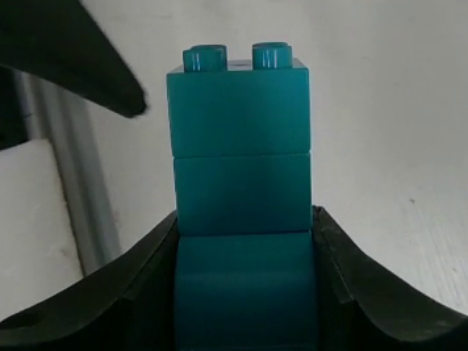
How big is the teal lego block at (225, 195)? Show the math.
Physical size: about 3.1 cm
Opposite edges: (176, 197), (310, 192)
Size in the image = sqrt((310 - 176)^2 + (197 - 192)^2) = 134 px
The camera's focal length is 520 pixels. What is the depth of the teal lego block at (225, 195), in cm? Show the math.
Distance = focal length * physical size / size in the image = 520 * 3.1 / 134 = 12.0 cm
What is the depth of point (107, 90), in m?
0.159
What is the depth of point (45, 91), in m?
0.405
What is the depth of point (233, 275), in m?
0.114
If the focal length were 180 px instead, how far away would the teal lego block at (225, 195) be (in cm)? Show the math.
Distance = focal length * physical size / size in the image = 180 * 3.1 / 134 = 4.2 cm
